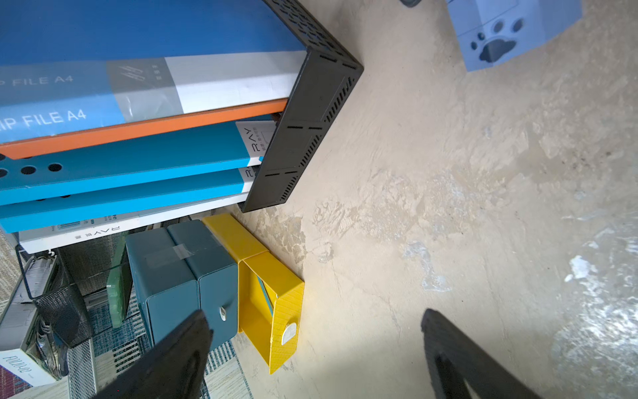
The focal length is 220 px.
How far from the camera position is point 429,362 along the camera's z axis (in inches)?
3.60

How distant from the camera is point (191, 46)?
0.214 metres

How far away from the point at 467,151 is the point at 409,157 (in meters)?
0.056

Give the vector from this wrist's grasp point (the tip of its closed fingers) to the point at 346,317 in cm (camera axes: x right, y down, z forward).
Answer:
(5.0, 13.0, 26.8)

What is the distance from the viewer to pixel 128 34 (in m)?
0.199

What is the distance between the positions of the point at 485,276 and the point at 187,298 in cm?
43.6

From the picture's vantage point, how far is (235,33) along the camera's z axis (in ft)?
0.800

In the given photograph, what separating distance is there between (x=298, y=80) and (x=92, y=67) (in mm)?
166

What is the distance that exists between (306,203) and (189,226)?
0.320 m

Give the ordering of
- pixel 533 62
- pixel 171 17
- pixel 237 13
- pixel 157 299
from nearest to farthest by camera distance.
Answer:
1. pixel 533 62
2. pixel 171 17
3. pixel 237 13
4. pixel 157 299

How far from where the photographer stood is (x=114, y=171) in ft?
0.711

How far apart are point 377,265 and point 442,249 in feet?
0.292

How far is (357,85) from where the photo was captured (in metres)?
0.285

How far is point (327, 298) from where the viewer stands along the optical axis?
389mm

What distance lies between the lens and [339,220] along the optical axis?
34.2cm

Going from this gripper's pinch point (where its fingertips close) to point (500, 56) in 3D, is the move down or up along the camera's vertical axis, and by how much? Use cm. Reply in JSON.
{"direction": "up", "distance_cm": 13.6}

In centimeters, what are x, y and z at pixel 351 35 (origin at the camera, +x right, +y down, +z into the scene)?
(4.5, -18.9, 28.1)

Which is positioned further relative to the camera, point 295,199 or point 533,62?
point 295,199

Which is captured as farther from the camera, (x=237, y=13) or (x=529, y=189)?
(x=237, y=13)

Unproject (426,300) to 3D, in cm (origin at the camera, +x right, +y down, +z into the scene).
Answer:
(13.1, 11.3, 26.4)

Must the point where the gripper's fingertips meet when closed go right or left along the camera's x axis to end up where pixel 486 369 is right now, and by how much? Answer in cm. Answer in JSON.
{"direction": "right", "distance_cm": 4.9}

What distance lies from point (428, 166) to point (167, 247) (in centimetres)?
48.8

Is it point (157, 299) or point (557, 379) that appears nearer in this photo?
point (557, 379)

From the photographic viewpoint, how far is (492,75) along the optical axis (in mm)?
191

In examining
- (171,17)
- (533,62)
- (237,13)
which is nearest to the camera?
(533,62)

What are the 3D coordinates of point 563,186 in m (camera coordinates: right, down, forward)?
(0.191, -0.008, 0.172)

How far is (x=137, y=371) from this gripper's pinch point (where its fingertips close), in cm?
6.0
